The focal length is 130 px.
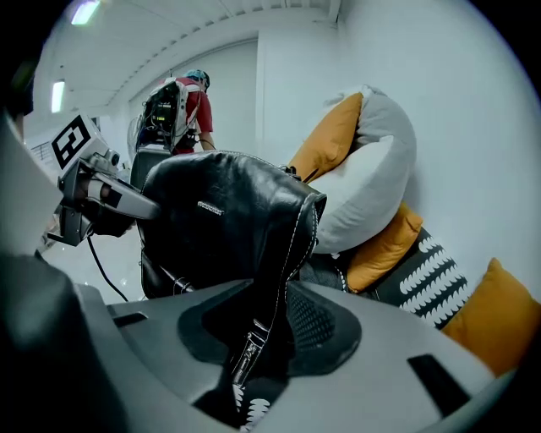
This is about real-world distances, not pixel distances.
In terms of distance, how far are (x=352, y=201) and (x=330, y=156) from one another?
11.5 cm

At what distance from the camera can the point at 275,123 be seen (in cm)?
133.1

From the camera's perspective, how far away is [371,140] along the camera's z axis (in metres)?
0.24

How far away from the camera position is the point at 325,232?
1.137 ft

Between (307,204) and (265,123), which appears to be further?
(265,123)

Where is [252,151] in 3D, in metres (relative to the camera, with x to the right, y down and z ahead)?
(-0.263, -0.968, 1.737)

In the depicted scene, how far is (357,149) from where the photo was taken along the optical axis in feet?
0.93

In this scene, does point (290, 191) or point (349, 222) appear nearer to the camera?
point (290, 191)

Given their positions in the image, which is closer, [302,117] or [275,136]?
[302,117]

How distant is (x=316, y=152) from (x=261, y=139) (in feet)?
4.81

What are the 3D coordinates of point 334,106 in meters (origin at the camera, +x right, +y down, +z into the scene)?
(0.322, -0.564, 0.482)

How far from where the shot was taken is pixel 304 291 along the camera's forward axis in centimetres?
7.8

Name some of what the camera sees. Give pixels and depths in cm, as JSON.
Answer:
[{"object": "stitched strap", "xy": [287, 253], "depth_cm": 9.7}]

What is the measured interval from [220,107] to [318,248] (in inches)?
87.88

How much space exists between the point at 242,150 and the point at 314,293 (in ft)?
6.67

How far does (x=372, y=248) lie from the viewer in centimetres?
35.8

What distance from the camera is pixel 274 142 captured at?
4.768 feet

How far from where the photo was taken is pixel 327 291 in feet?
0.24
